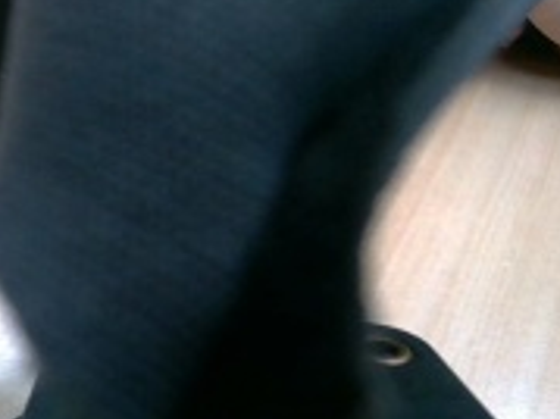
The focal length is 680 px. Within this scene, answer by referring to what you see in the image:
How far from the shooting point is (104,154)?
0.213ft

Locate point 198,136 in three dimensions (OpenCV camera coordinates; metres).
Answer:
(-0.008, -0.007, 0.065)

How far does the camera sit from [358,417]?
7.2cm

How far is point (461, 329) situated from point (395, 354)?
0.625 ft

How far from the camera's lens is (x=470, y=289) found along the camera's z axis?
0.28 meters

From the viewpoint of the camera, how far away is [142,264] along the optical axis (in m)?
0.07

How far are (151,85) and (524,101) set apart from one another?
338mm

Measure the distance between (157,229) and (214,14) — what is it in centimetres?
2.1

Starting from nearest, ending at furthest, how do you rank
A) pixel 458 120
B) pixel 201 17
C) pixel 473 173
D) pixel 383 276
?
pixel 201 17
pixel 383 276
pixel 473 173
pixel 458 120

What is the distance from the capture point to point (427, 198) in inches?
12.12

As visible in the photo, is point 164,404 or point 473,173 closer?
point 164,404

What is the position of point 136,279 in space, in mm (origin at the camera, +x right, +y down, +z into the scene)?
(-14, 7, 67)

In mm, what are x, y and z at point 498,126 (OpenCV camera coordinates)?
(102, -40, 353)

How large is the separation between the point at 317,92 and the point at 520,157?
0.29m

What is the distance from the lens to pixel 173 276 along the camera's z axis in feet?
0.22

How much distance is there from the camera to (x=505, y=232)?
0.30m

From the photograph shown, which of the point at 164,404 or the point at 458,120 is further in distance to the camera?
the point at 458,120

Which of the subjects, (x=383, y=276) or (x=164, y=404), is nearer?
(x=164, y=404)

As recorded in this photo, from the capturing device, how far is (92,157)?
0.07 m

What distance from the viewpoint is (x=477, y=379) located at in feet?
0.83

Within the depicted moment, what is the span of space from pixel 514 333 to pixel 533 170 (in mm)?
96

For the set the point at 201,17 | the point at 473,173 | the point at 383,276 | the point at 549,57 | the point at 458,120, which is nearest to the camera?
the point at 201,17
